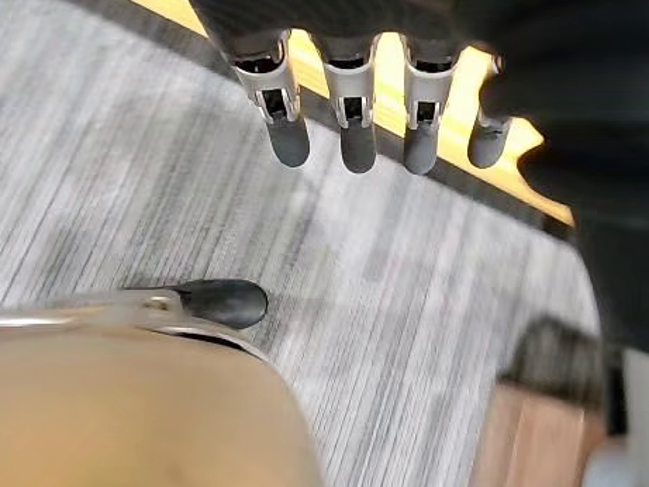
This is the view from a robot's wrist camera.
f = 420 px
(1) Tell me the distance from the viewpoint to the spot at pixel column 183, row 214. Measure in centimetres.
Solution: Looks like 56.3 cm.
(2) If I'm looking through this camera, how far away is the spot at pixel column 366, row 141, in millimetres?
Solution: 176 mm.
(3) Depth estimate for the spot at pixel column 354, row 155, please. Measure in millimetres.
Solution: Looks like 182 mm.
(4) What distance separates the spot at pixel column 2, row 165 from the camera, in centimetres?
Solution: I'd estimate 52.7 cm.
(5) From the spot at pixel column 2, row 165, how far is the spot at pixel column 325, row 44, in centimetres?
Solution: Best guess: 54.6 cm.
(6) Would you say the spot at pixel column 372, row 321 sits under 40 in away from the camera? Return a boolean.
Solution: True
